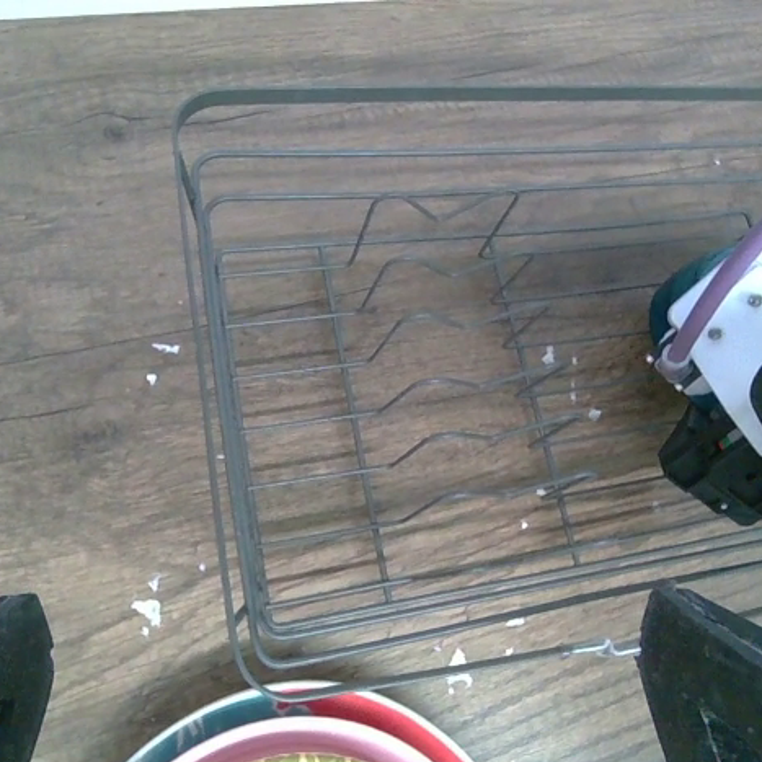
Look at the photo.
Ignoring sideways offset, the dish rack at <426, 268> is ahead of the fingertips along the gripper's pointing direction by 33 cm.
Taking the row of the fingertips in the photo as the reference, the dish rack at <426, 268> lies above it.
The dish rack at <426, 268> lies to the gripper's right.
